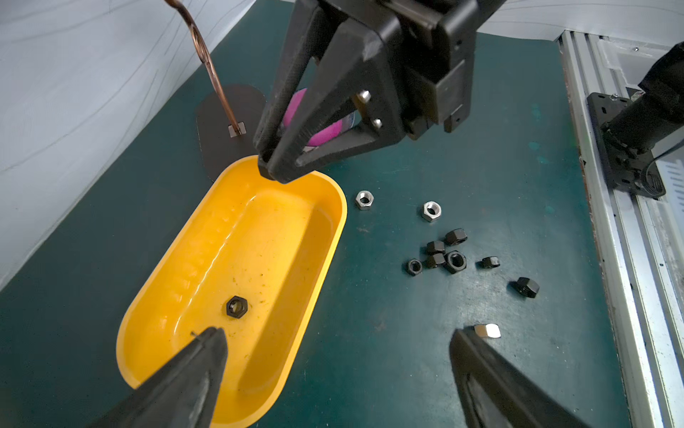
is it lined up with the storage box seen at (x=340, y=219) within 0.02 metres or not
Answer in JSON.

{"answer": false}

